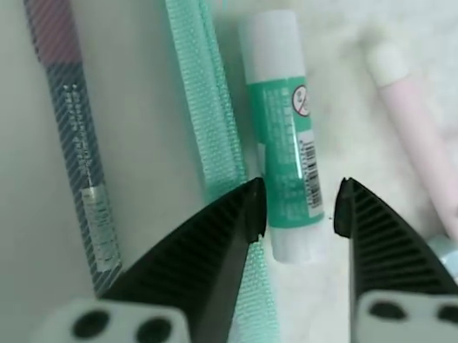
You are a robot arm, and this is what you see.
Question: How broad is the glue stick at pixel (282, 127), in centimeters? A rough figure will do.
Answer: Around 2 centimeters across.

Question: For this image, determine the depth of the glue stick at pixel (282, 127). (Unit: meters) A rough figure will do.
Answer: 0.14 meters, roughly.

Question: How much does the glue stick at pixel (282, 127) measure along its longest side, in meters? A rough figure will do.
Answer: I'd say 0.09 meters.

